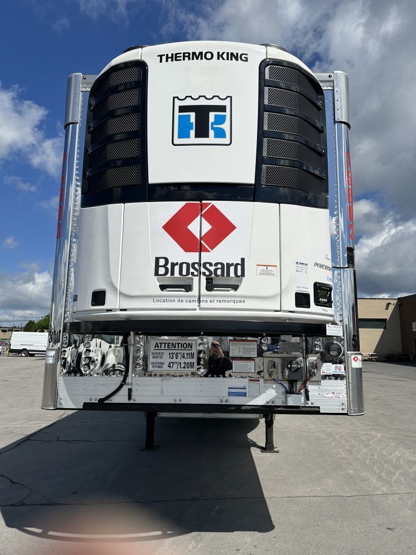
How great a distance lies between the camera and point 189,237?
305cm

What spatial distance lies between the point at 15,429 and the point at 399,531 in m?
6.35

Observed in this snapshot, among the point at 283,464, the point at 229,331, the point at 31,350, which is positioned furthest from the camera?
the point at 31,350

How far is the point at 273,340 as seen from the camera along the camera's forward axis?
3.24 meters

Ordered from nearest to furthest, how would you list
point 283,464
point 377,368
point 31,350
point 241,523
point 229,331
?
1. point 229,331
2. point 241,523
3. point 283,464
4. point 377,368
5. point 31,350

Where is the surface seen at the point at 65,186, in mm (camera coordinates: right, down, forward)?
(-1291, -821, 3662)

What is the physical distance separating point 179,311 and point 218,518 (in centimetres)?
203

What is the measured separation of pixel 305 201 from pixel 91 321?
1.97 metres

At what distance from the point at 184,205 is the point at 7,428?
20.9 feet

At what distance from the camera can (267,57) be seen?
336 cm

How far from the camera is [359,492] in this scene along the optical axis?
421cm

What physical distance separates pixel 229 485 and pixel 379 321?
3153cm

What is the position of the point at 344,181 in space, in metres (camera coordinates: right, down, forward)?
(1.22, -0.85, 3.60)

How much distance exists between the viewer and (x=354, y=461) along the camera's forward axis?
5.29 meters

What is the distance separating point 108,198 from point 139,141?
0.53 m

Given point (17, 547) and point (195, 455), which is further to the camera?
point (195, 455)

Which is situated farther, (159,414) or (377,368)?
(377,368)

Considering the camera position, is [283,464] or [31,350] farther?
[31,350]

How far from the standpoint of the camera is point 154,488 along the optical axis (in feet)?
14.2

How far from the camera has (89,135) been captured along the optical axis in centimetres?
368

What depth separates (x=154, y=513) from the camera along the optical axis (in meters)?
3.69

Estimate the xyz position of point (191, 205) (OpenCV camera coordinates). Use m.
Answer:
(-0.13, -0.55, 3.12)

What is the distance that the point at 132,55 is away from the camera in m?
3.48
